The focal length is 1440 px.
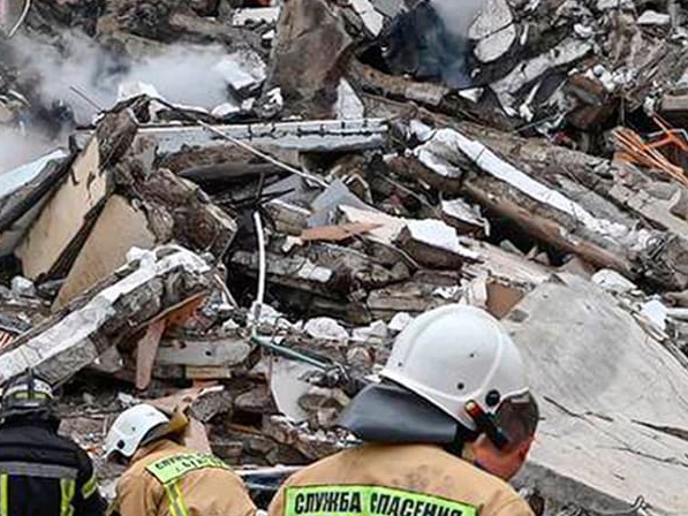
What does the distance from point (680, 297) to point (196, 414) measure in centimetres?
384

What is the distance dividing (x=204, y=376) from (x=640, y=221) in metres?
4.32

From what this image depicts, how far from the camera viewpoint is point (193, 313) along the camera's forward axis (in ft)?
30.9

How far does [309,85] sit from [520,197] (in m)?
3.29

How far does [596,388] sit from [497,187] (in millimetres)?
3201

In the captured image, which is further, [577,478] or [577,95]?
[577,95]

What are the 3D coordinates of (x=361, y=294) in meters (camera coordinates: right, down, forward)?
(0.10, 0.25, 10.17)

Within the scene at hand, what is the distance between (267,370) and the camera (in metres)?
9.23

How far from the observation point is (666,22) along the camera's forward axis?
53.1 ft

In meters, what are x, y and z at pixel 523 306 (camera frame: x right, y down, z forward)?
(1.07, 0.30, 9.18)

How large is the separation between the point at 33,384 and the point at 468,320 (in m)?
3.10

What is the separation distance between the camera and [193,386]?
30.3 ft

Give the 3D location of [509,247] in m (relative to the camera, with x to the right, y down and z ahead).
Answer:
(1.22, -0.08, 11.34)

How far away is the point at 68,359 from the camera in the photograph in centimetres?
876

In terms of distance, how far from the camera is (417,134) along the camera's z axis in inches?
485

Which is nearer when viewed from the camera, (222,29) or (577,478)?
(577,478)

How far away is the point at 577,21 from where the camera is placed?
1654 cm

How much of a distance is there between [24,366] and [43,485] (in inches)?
132

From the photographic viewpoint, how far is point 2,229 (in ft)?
36.5

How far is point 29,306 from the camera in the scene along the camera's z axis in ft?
34.0
